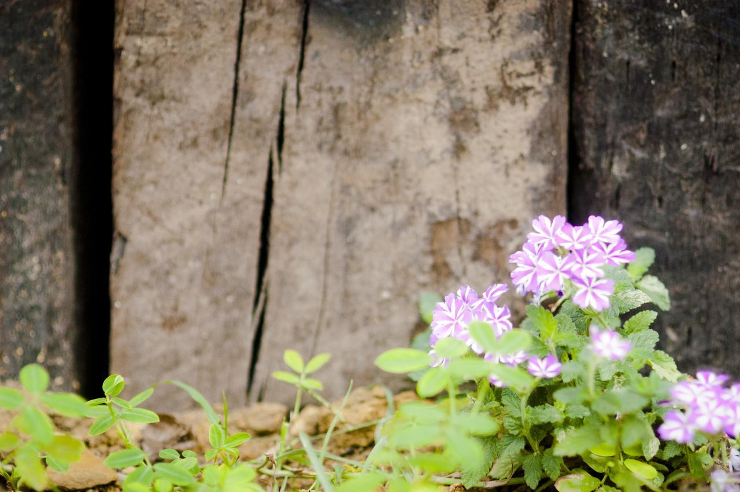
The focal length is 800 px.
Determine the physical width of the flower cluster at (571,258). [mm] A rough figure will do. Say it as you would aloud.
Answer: Fifty-seven millimetres.
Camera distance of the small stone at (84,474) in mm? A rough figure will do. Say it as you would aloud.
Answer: Four hundred nineteen millimetres.
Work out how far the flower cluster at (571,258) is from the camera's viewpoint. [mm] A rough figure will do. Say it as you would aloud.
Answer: Three hundred fifty-nine millimetres.
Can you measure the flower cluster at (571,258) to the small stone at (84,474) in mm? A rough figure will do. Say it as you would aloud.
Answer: Two hundred seventy-two millimetres.
